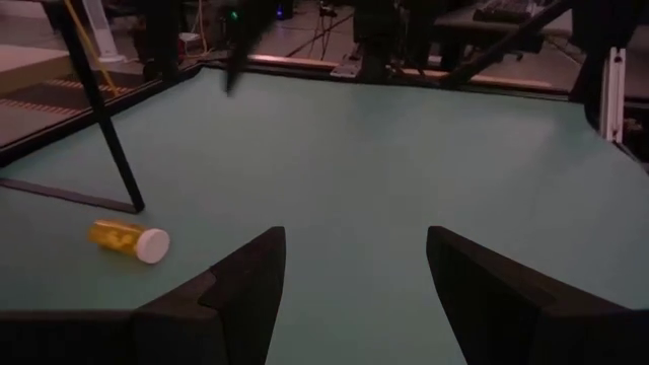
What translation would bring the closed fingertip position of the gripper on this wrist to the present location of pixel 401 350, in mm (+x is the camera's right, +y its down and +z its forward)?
(36, 84, 96)

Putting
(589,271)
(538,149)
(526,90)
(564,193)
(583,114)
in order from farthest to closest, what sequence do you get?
1. (526,90)
2. (583,114)
3. (538,149)
4. (564,193)
5. (589,271)

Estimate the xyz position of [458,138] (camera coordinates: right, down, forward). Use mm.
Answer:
(181, -65, 451)

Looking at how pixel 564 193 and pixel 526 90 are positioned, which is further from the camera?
pixel 526 90

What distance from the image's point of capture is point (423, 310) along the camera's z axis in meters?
0.23

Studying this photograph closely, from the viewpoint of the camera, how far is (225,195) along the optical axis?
33.7 centimetres

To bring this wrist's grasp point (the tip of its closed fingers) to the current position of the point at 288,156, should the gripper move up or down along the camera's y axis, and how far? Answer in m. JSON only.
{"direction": "up", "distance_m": 0.055}

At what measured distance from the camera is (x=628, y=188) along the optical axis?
0.36 m

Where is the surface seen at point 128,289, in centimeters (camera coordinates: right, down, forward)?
(-14.7, 7.7, 24.0)

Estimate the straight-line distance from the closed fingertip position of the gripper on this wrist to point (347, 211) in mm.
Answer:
210

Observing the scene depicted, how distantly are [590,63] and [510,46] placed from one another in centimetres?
12.8

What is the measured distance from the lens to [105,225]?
26.7 centimetres

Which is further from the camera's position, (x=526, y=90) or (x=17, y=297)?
(x=526, y=90)

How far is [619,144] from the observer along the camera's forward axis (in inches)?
17.63

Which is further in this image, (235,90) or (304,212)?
(235,90)

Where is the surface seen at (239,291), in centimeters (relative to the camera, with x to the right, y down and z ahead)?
(-1.8, 2.1, 6.7)

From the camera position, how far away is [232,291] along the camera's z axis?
0.07m

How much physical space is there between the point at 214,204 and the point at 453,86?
1.590 ft

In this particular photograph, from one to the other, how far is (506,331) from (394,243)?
218 millimetres

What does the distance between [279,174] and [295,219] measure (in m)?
0.08

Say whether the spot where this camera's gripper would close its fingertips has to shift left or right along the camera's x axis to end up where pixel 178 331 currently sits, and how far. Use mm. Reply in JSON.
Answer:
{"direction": "left", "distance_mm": 31}

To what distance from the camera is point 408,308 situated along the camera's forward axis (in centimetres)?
23.0

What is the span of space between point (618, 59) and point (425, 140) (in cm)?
34.3

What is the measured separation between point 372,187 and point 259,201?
0.393ft

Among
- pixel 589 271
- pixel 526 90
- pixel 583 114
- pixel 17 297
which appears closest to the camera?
pixel 17 297

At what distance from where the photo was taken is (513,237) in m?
0.29

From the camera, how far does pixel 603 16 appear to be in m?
0.50
